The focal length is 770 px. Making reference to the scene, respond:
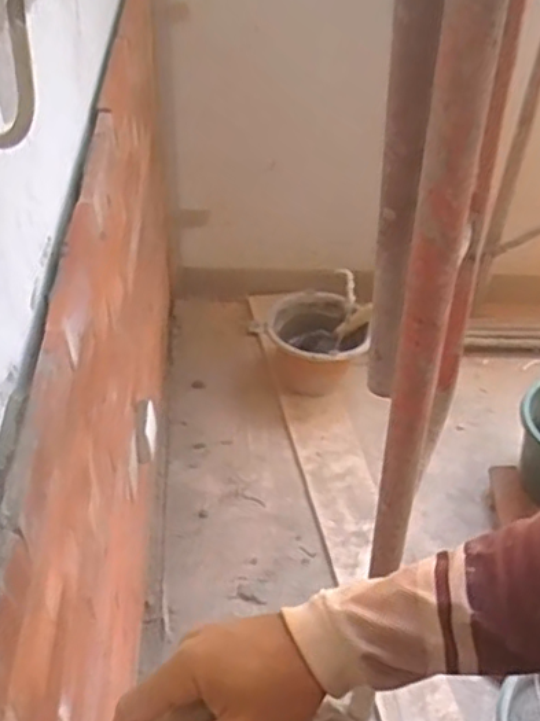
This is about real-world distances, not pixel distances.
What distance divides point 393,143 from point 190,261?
1471 millimetres

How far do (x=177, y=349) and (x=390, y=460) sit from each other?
3.804 feet

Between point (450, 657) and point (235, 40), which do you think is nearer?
point (450, 657)

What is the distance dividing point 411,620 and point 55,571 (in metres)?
0.46

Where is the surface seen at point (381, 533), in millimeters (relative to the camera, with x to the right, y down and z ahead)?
(138, 214, 933)

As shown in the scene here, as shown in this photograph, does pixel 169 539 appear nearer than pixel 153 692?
No

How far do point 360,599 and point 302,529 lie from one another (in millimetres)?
1219

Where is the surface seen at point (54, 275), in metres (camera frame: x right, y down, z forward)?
(-0.236, -0.092, 0.861)

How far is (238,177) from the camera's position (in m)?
1.94

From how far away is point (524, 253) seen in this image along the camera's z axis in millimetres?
2031

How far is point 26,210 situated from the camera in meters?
0.80

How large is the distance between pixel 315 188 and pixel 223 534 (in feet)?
2.92

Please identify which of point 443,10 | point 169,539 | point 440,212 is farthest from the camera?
point 169,539

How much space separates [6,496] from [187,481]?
108.1cm

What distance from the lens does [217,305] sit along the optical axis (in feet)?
6.84

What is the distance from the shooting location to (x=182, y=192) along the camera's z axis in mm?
1919

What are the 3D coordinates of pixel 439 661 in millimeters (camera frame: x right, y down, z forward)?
(95, 170, 420)

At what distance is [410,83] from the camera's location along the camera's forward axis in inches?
23.52

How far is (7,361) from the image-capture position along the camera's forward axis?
71.0cm

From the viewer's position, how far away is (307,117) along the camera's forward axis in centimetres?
180.0

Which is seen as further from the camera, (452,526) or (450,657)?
(452,526)

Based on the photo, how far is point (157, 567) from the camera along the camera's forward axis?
155.3 cm

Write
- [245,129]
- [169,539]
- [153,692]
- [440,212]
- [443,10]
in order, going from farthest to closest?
[245,129] → [169,539] → [440,212] → [443,10] → [153,692]
